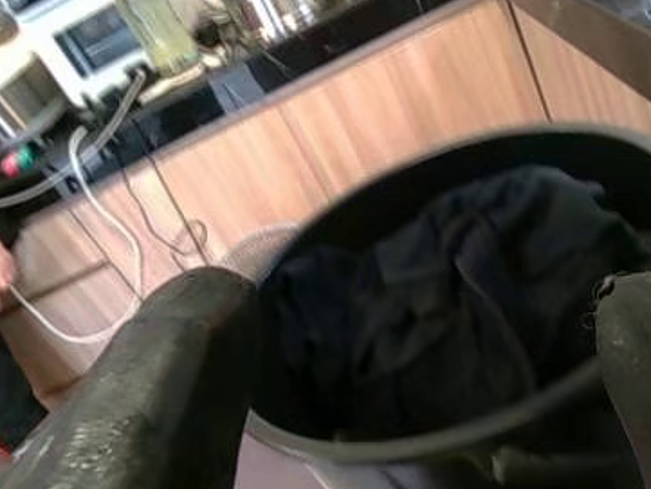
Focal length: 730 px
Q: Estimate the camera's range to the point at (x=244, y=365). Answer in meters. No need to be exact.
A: Estimated at 0.09 m.
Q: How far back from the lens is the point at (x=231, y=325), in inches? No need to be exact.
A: 3 in, roughly.
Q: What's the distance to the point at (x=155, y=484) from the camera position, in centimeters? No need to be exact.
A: 6 cm from the camera.
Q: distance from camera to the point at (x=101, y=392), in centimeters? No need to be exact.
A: 7 cm.
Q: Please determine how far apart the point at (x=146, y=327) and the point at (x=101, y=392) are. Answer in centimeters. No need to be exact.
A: Around 1 cm.
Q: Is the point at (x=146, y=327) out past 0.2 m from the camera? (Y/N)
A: N
